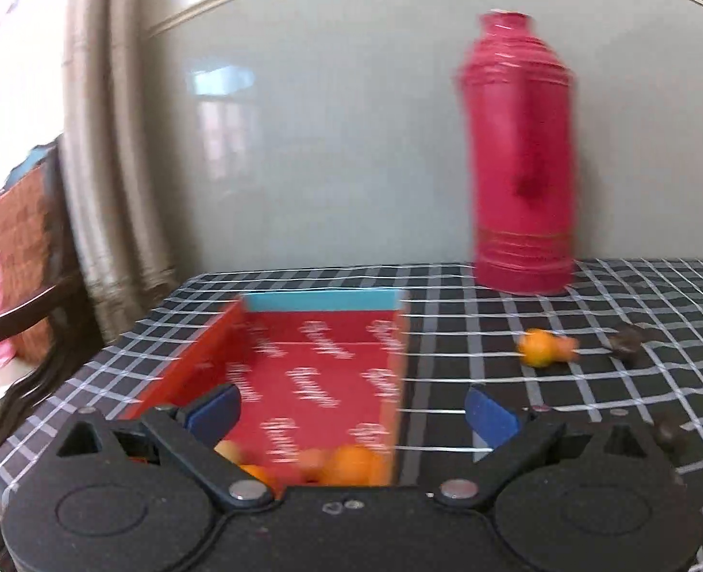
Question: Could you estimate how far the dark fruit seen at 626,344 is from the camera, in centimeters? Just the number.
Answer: 25.3

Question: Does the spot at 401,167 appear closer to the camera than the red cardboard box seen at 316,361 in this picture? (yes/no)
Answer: no

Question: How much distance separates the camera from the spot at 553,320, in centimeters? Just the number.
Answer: 34.8

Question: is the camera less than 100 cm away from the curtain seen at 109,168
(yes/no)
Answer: yes

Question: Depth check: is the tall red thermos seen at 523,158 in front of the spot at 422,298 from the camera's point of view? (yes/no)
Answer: yes

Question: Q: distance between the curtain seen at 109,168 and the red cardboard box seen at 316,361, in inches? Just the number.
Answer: 21.3

